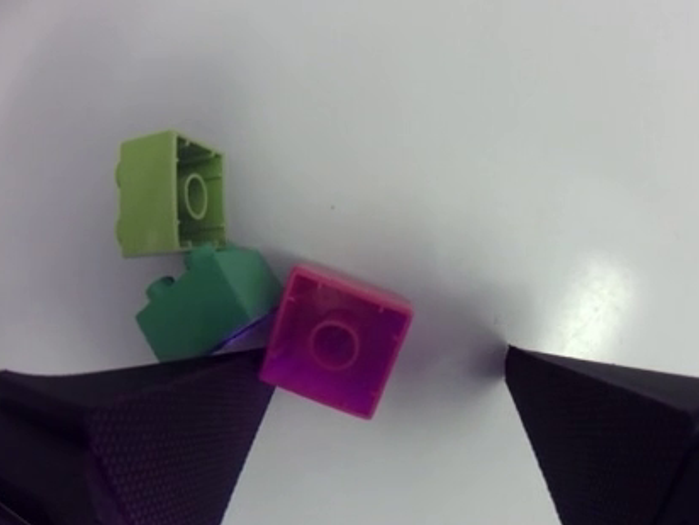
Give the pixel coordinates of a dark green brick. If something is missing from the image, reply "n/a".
(201, 303)
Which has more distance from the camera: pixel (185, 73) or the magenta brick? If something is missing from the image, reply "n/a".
pixel (185, 73)
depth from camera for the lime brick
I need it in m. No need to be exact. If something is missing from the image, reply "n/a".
approx. 0.09 m
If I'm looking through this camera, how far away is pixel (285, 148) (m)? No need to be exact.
approx. 0.12 m
